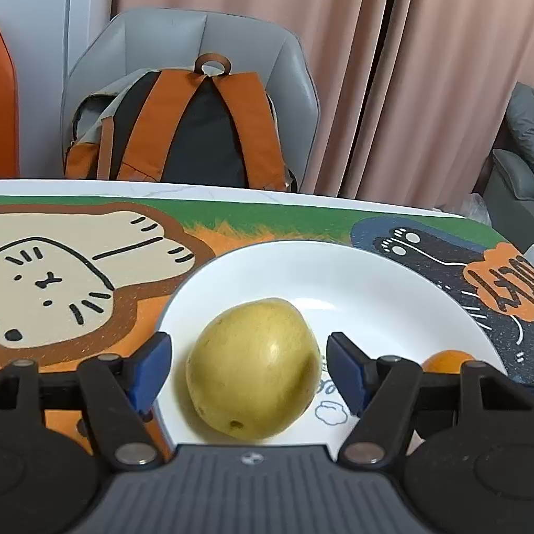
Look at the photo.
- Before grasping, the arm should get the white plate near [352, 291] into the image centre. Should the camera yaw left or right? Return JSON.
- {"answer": "right"}
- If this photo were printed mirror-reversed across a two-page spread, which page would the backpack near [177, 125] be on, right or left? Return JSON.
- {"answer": "right"}
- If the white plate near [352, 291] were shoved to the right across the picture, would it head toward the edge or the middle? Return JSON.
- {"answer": "the edge"}
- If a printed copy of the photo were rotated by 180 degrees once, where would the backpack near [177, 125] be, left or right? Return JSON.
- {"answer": "right"}
